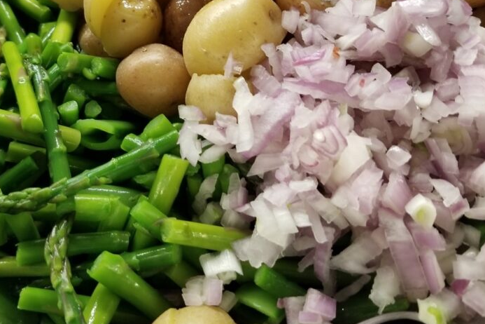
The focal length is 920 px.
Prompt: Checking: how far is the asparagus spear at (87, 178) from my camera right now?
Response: 27.9 cm

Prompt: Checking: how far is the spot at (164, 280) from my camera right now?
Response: 28.6 cm

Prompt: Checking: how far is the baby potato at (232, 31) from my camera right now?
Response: 28.9 cm

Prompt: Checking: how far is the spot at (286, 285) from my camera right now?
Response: 27.0 cm

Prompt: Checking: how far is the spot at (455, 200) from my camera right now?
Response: 26.3 cm

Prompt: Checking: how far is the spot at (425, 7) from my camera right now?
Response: 28.1 cm

